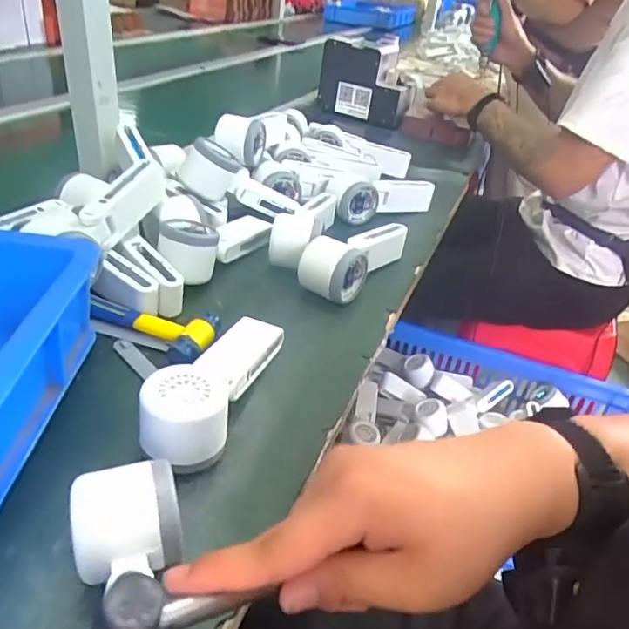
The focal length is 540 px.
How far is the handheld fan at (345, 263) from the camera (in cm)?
59.9
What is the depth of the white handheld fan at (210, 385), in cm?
41.1
